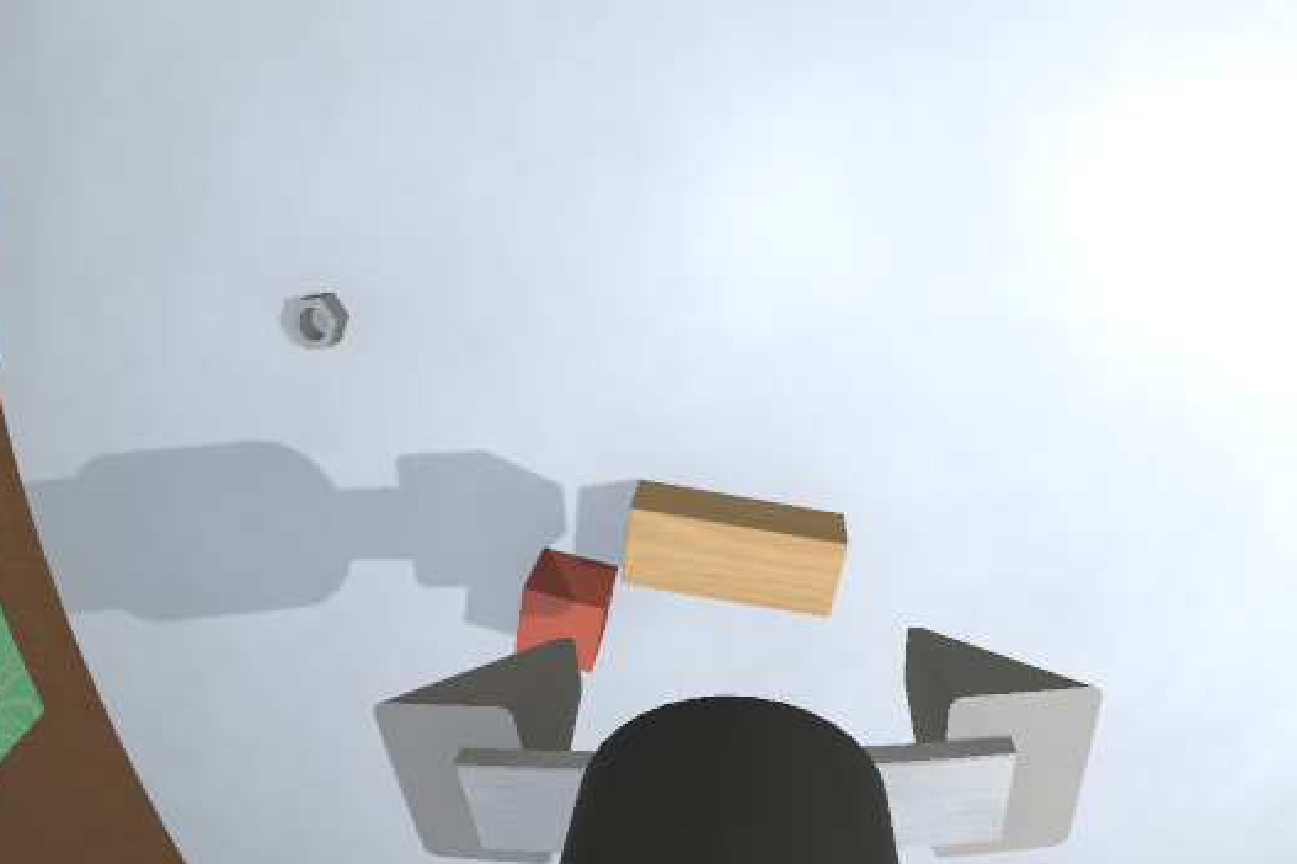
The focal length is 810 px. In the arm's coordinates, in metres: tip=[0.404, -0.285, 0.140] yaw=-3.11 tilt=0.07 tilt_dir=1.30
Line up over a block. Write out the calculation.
Block: pixel (734, 547)
Going straight down, the gripper lands at: (754, 467)
Gap right in the image ≈ -0.008 m
Gap up in the image ≈ -0.020 m
Image right, in the arm's axes = (cos(yaw), sin(yaw)) = (cos(-3.11), sin(-3.11)) = (-1.000, -0.032)
Image up, in the arm's axes = (-sin(yaw), cos(yaw)) = (0.032, -1.000)
Move = gap right * image right + gap up * image up = -0.008 * (-1.000, -0.032) + (-0.020) * (0.032, -1.000) = (0.007, 0.020) m
Goal = tip + move = (0.404, -0.285) + (0.007, 0.020) = (0.411, -0.265) m
Length of the move = sqrt(0.007^2 + 0.020^2) = 0.021 m
Lined up before moving (within 0.02 m)? 0.021 >= 0.02, so no
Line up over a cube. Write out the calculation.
Cube: pixel (567, 604)
Going straight down, the gripper lands at: (754, 467)
Gap right in the image ≈ -0.070 m
Gap up in the image ≈ -0.039 m
Image right, in the arm's axes = (cos(yaw), sin(yaw)) = (cos(-3.11), sin(-3.11)) = (-1.000, -0.032)
Image up, in the arm's axes = (-sin(yaw), cos(yaw)) = (0.032, -1.000)
Move = gap right * image right + gap up * image up = -0.070 * (-1.000, -0.032) + (-0.039) * (0.032, -1.000) = (0.069, 0.041) m
Goal = tip + move = (0.404, -0.285) + (0.069, 0.041) = (0.473, -0.244) m
Length of the move = sqrt(0.069^2 + 0.041^2) = 0.080 m
Lined up before moving (within 0.02 m)? 0.080 >= 0.02, so no
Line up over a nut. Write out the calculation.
Nut: pixel (308, 328)
Going straight down, the gripper lands at: (754, 467)
Gap right in the image ≈ -0.167 m
Gap up in the image ≈ 0.066 m
Image right, in the arm's axes = (cos(yaw), sin(yaw)) = (cos(-3.11), sin(-3.11)) = (-1.000, -0.032)
Image up, in the arm's axes = (-sin(yaw), cos(yaw)) = (0.032, -1.000)
Move = gap right * image right + gap up * image up = -0.167 * (-1.000, -0.032) + 0.066 * (0.032, -1.000) = (0.169, -0.061) m
Goal = tip + move = (0.404, -0.285) + (0.169, -0.061) = (0.573, -0.346) m
Length of the move = sqrt(0.169^2 + (-0.061)^2) = 0.180 m
Lined up before moving (within 0.02 m)? 0.180 >= 0.02, so no
